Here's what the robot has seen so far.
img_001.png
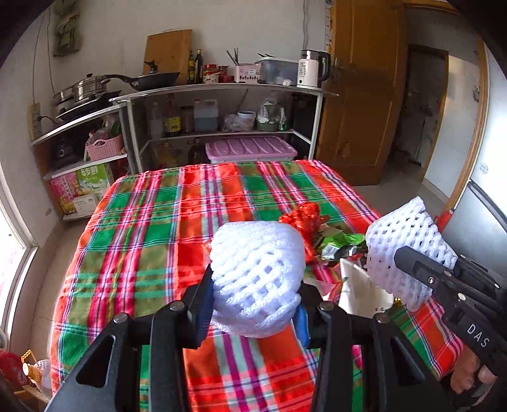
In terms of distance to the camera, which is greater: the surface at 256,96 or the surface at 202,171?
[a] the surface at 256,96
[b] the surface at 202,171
[a] the surface at 256,96
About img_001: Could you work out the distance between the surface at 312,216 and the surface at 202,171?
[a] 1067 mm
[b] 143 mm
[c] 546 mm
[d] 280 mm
[d] 280 mm
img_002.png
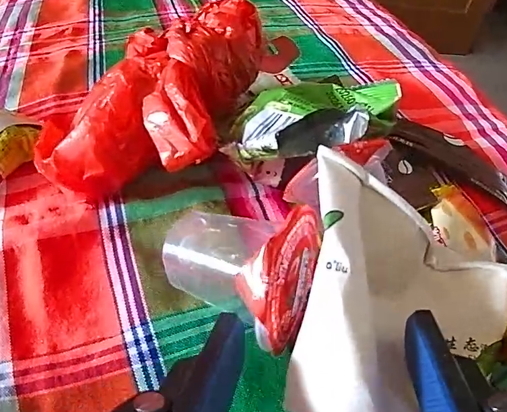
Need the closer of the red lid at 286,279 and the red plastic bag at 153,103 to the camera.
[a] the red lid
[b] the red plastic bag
[a] the red lid
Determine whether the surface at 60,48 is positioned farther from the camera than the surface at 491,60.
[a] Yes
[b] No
[b] No
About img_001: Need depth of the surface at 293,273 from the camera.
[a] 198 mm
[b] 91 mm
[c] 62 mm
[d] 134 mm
[b] 91 mm
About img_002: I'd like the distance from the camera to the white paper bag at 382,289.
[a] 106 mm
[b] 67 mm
[a] 106 mm
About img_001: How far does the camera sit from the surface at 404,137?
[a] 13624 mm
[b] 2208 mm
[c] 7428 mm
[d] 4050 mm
[b] 2208 mm
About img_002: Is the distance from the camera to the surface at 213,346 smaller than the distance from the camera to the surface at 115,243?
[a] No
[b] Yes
[b] Yes
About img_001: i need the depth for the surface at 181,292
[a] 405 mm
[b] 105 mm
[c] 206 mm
[c] 206 mm
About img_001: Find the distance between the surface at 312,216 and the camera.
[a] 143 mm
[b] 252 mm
[b] 252 mm
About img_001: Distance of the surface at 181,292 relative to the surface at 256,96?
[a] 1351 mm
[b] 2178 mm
[a] 1351 mm
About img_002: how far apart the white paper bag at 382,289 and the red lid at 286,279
26 mm
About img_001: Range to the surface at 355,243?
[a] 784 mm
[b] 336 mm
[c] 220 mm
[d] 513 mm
[c] 220 mm
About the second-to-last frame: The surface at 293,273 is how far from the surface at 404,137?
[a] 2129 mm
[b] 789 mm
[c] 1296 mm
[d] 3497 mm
[d] 3497 mm
